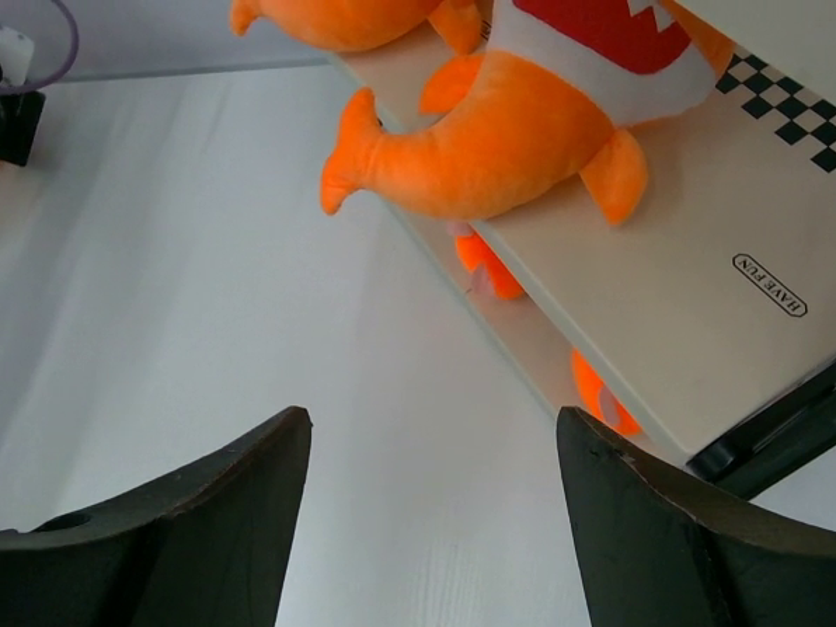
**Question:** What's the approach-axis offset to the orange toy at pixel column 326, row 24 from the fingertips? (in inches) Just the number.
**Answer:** 11.3

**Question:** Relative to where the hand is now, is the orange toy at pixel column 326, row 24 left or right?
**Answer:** left

